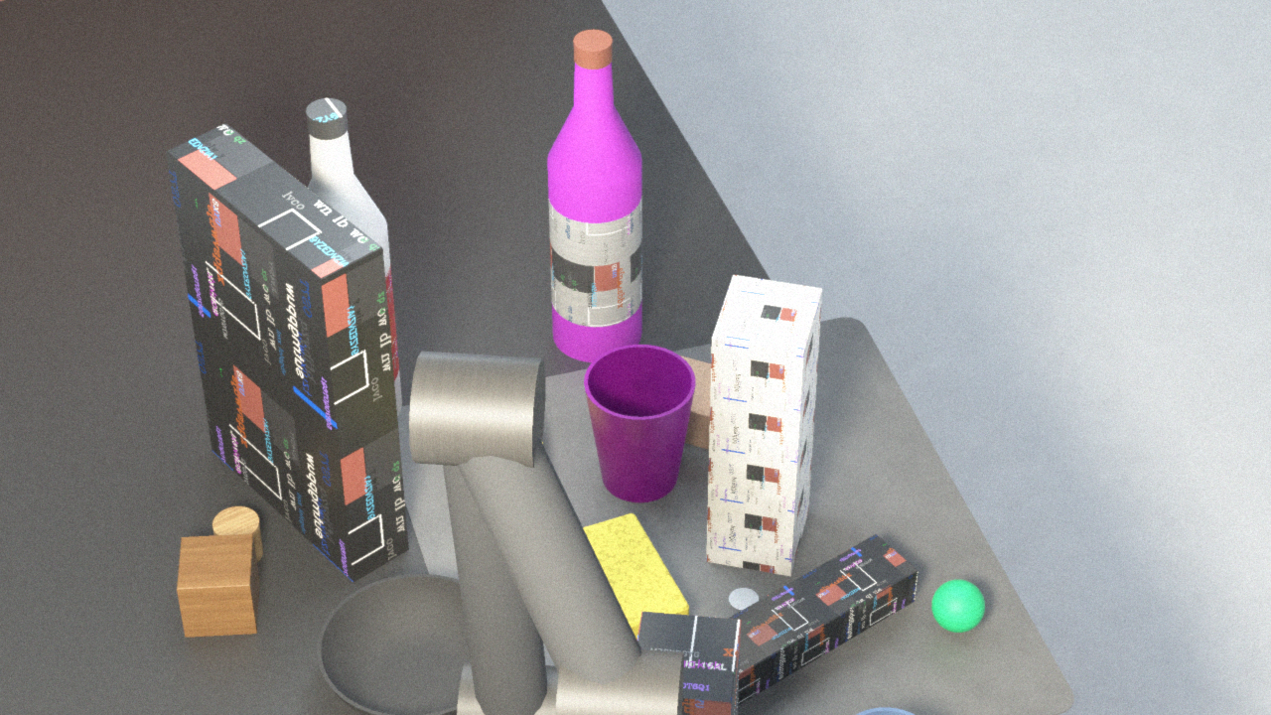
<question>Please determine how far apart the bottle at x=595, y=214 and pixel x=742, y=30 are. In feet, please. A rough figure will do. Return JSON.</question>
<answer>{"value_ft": 5}</answer>
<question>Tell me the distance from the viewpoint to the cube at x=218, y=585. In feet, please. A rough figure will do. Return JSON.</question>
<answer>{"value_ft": 6}</answer>
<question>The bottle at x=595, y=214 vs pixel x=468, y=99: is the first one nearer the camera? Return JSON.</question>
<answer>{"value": true}</answer>
